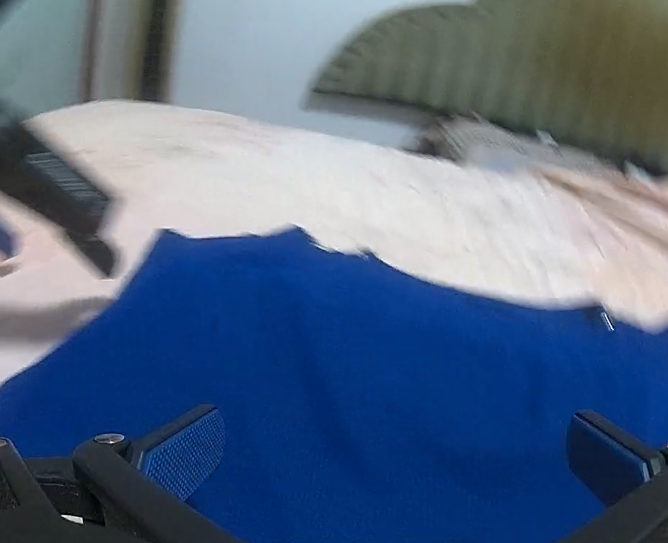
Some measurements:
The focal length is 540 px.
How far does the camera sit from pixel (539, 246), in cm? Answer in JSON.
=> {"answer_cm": 49.7}
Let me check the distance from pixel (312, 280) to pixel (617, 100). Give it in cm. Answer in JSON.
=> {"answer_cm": 152.4}
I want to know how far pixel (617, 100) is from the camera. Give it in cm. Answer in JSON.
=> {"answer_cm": 145.3}
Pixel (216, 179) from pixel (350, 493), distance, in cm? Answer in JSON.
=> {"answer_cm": 41.3}
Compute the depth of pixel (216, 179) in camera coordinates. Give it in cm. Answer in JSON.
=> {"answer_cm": 54.8}
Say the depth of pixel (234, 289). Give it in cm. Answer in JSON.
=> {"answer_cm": 30.9}
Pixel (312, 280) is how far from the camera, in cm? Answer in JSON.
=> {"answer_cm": 33.6}
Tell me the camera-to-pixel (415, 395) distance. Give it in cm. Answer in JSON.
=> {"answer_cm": 25.6}
